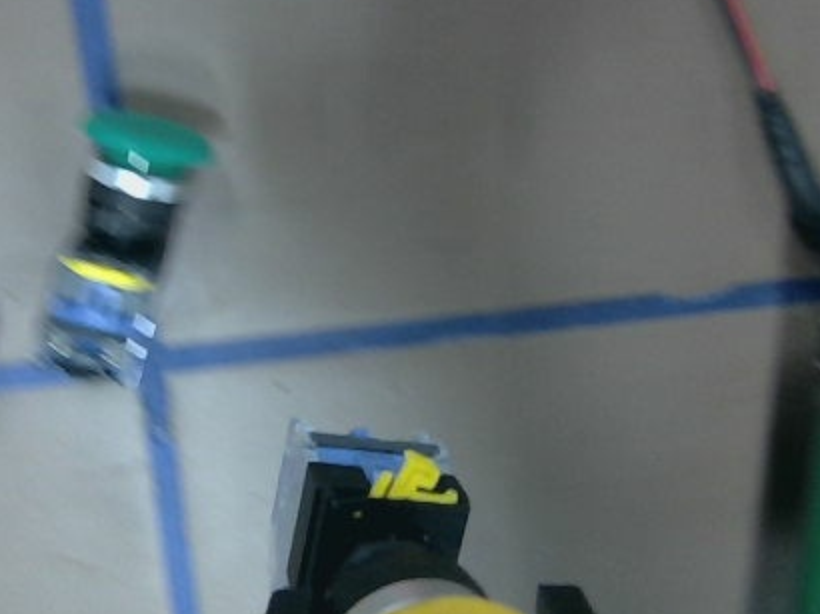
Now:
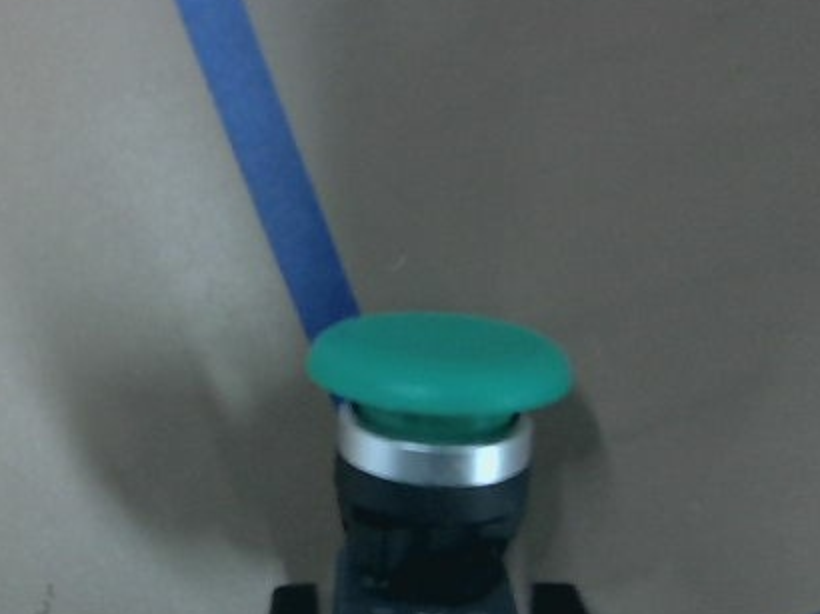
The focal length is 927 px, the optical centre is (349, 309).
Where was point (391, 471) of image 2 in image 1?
[109, 182]
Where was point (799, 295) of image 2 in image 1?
[358, 156]
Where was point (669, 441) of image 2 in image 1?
[277, 219]
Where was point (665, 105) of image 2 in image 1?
[306, 35]
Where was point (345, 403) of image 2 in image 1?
[96, 146]
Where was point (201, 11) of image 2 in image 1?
out of view
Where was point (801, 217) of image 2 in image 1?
[366, 114]
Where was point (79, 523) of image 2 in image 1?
out of view
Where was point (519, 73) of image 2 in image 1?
out of view
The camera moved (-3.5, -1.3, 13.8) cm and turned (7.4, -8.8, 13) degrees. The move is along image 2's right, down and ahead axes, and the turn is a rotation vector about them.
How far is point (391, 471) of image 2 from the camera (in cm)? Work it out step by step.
Same point in image 1: (109, 182)
Lens distortion: small
Corrected for the turn = (109, 182) rotated by (-7.4, 8.8, -13) degrees = (248, 343)
Disparity in x = 248 − 391 = -143 px
Pixels from centre = 248 − 349 = -101 px
Depth = (focal length × move right − pixels from centre × move ahead) ÷ disparity = (927 × (-3.5) − (-101) × 13.8) ÷ (-143) = (-3244.5 − (-1393.8)) ÷ (-143) = -1850.7 ÷ (-143) = 12.9 cm
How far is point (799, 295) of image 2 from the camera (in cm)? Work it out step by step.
Same point in image 1: (358, 156)
Lens distortion: small
Corrected for the turn = (358, 156) rotated by (-7.4, 8.8, -13) degrees = (478, 261)
Disparity in x = 478 − 799 = -321 px
Pixels from centre = 478 − 349 = 129 px
Depth = (focal length × move right − pixels from centre × move ahead) ÷ disparity = (927 × (-3.5) − 129 × 13.8) ÷ (-321) = (-3244.5 − 1780.2) ÷ (-321) = -5024.7 ÷ (-321) = 15.7 cm
